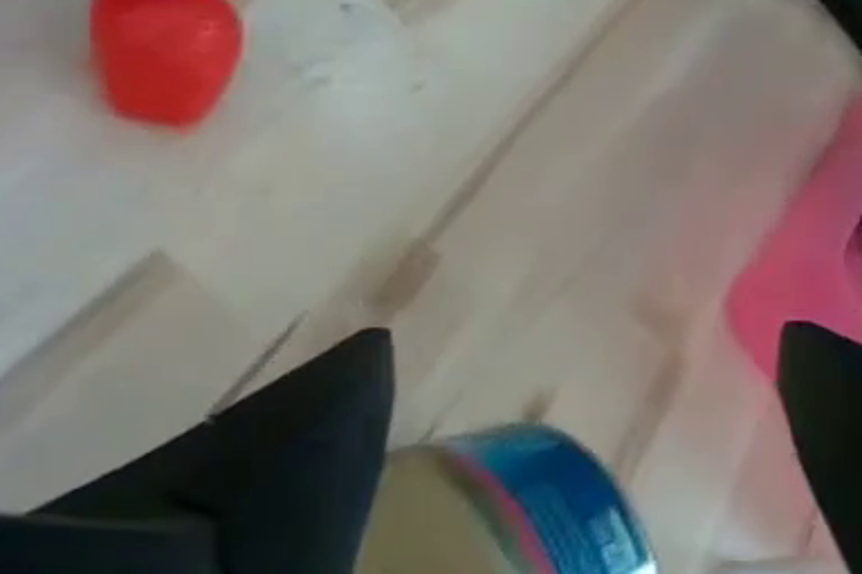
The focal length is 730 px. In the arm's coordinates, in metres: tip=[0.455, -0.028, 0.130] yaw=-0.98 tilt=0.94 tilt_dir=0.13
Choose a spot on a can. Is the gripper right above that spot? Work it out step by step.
Can: pixel (503, 539)
Going straight down, the gripper lands at: (325, 472)
Offset right in the image ≈ 0.018 m
Offset up in the image ≈ -0.020 m
Image right, in the arm's axes = (cos(yaw), sin(yaw)) = (cos(-0.98), sin(-0.98)) = (0.557, -0.830)
Image up, in the arm's axes = (-sin(yaw), cos(yaw)) = (0.830, 0.557)
Move = offset right * image right + offset up * image up = 0.018 * (0.557, -0.830) + (-0.020) * (0.830, 0.557) = (-0.007, -0.026) m
Target = tip + move = (0.455, -0.028) + (-0.007, -0.026) = (0.448, -0.054) m
Length of the move = sqrt((-0.007)^2 + (-0.026)^2) = 0.027 m
Lined up (within 0.02 m)? 0.027 >= 0.02, so no
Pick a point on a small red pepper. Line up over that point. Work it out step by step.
Small red pepper: pixel (164, 50)
Going straight down, the gripper lands at: (325, 472)
Offset right in the image ≈ -0.069 m
Offset up in the image ≈ 0.104 m
Image right, in the arm's axes = (cos(yaw), sin(yaw)) = (cos(-0.98), sin(-0.98)) = (0.557, -0.830)
Image up, in the arm's axes = (-sin(yaw), cos(yaw)) = (0.830, 0.557)
Move = offset right * image right + offset up * image up = -0.069 * (0.557, -0.830) + 0.104 * (0.830, 0.557) = (0.048, 0.115) m
Target = tip + move = (0.455, -0.028) + (0.048, 0.115) = (0.503, 0.087) m
Length of the move = sqrt(0.048^2 + 0.115^2) = 0.125 m
Lined up to begin with (within 0.02 m)? 0.125 >= 0.02, so no
